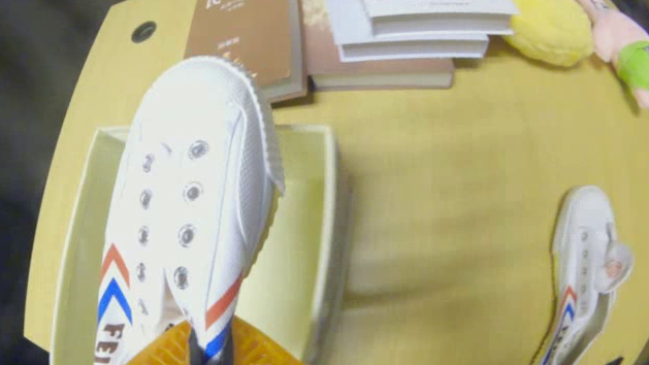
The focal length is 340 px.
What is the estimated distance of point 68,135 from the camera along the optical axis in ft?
1.545

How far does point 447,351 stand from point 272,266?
0.206m

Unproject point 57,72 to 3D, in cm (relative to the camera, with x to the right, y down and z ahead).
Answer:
(-61.8, -32.5, 58.9)

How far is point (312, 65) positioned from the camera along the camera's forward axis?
1.178 feet

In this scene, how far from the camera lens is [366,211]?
337mm

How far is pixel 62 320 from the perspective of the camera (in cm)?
18.4

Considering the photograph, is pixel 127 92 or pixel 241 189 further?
pixel 127 92

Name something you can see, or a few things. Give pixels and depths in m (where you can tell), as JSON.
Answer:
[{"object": "white canvas shoe", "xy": [188, 206], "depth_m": 0.122}, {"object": "brown book", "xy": [247, 17], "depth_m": 0.375}, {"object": "yellow plush", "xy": [541, 23]}, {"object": "open cream storage box", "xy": [324, 218]}]

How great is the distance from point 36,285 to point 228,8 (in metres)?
0.585

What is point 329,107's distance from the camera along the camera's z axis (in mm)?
384

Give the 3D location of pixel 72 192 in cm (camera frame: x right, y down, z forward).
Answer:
(-38.7, 1.6, 42.1)

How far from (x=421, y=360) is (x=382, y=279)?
10.3 cm

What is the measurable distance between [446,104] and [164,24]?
0.499 metres

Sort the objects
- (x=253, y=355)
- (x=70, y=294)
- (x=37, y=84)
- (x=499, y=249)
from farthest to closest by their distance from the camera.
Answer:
(x=37, y=84)
(x=499, y=249)
(x=70, y=294)
(x=253, y=355)

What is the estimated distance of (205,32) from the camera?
0.402m

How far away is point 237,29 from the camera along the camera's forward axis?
14.72 inches

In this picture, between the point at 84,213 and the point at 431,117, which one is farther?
the point at 431,117

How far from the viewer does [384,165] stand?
35.1cm
